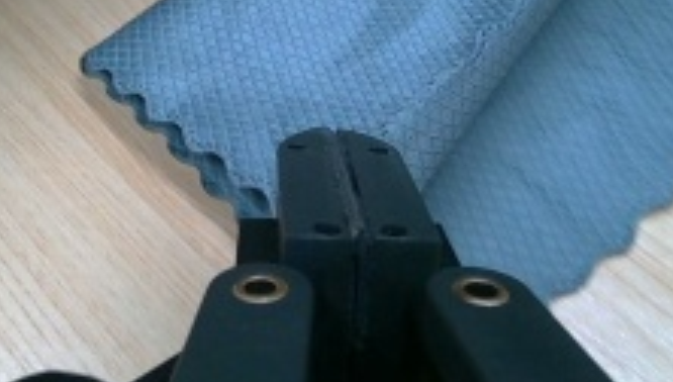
**Question:** What's the length of the vector from the point at <419, 289> to the point at <668, 177>? Measure in centimetres. Digits only.
**Answer:** 9

**Question:** What's the depth to the point at <450, 46>? Measure in centimetres. Digits only.
**Answer:** 17

**Question:** What's the spatial distance between the point at <450, 46> and the point at <450, 316>? Measure in centimetres. Digits only.
**Answer:** 11

**Question:** depth from camera for the point at <419, 289>
Measure in centimetres. Digits only.
**Answer:** 8

